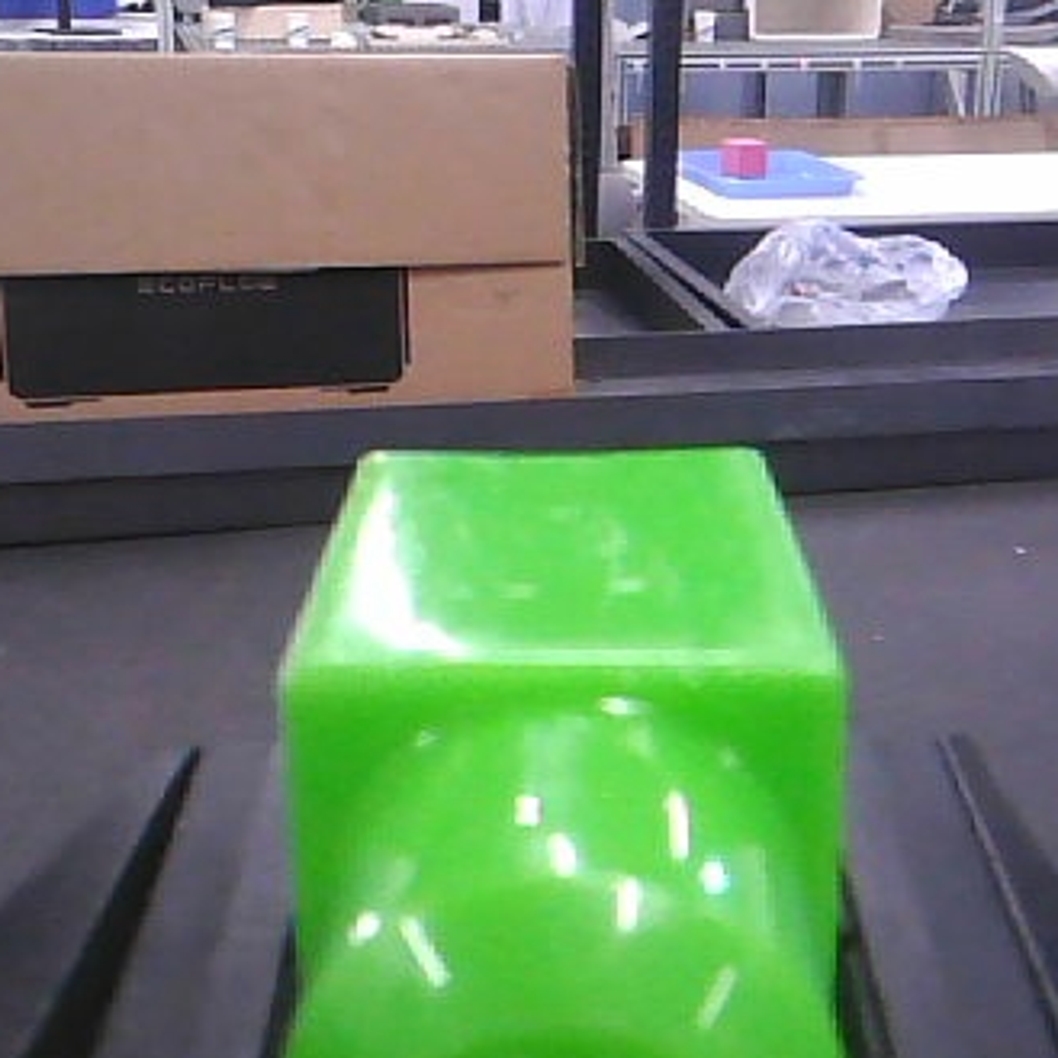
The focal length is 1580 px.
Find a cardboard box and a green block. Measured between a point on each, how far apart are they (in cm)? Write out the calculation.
Cardboard box: at (175, 175), depth: about 92.3 cm
Green block: at (567, 596), depth: about 9.1 cm
Gap in the image plane: about 25.0 cm
Depth gap = 92.3 - 9.1 = 83.2 cm
Straight-line distance = sqrt(gap in the image plane^2 + depth gap^2) = sqrt(25.0^2 + 83.2^2) = 86.9 cm
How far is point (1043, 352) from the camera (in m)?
1.28
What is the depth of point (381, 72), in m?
0.94
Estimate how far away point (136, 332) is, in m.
0.94
